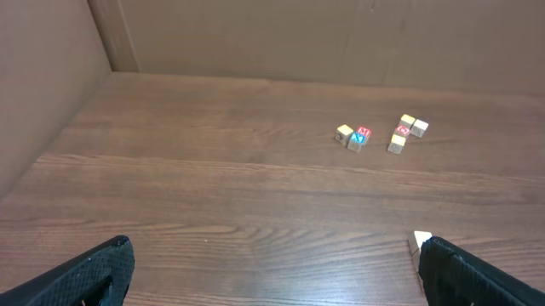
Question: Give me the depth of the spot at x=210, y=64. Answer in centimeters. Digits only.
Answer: 88

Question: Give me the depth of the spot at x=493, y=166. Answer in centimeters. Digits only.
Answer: 66

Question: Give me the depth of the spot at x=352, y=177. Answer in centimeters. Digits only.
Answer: 61

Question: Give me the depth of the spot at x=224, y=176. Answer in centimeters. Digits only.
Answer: 59

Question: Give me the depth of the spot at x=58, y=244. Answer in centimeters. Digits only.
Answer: 47

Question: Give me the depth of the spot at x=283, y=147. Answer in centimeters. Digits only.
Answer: 67

